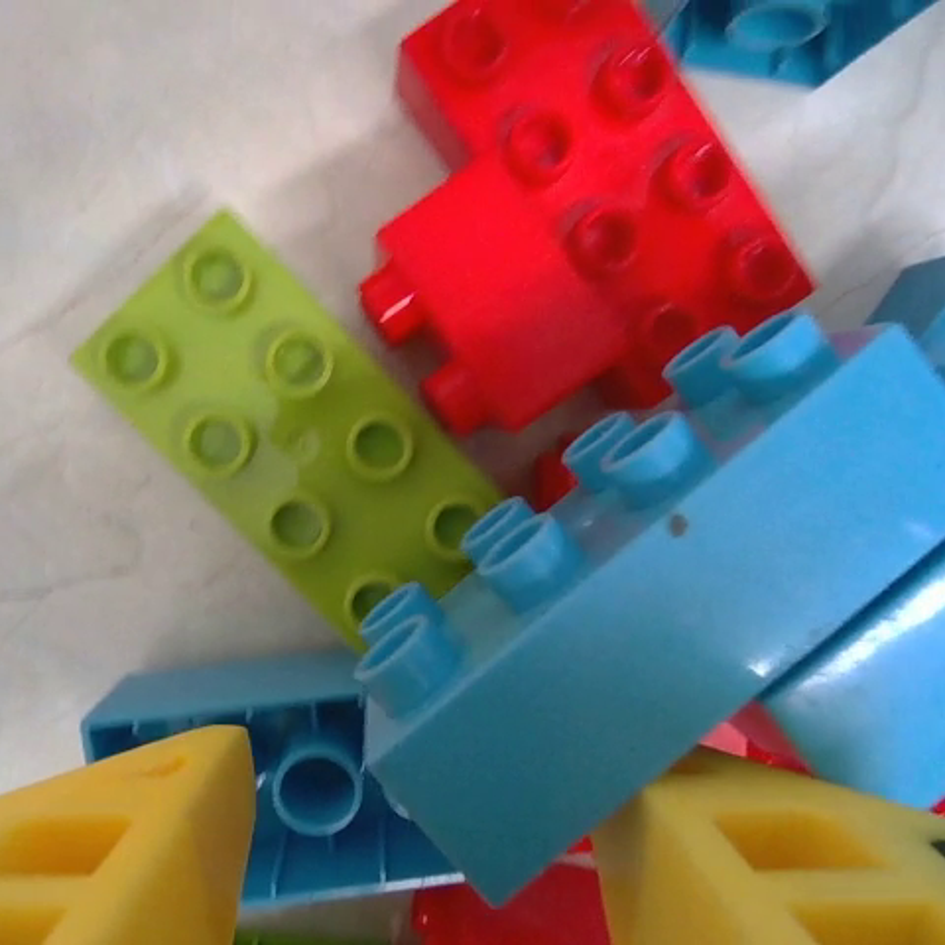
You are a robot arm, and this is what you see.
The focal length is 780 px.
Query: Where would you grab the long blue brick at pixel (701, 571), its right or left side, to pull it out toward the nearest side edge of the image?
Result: right
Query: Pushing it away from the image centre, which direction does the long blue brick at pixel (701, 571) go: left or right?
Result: right
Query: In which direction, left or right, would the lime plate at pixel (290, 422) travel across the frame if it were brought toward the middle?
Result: right
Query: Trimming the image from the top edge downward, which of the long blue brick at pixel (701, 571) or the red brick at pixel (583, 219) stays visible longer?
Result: the long blue brick
